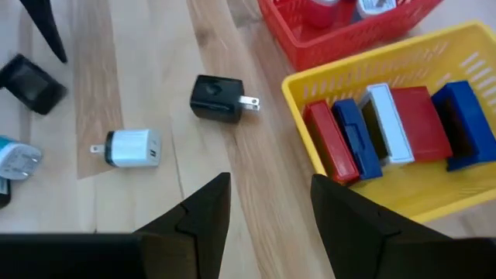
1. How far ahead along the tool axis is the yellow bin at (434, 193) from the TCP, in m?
about 0.071 meters
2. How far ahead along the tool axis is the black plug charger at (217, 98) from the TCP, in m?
about 0.105 meters
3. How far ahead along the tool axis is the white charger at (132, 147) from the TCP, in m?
about 0.086 meters
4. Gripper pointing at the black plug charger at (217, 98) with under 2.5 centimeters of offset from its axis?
no
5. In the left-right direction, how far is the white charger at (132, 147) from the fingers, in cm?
10.1 centimeters left
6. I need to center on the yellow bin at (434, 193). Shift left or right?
right
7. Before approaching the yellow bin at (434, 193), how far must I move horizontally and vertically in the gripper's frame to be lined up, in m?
0.133 meters right and 0.050 meters down
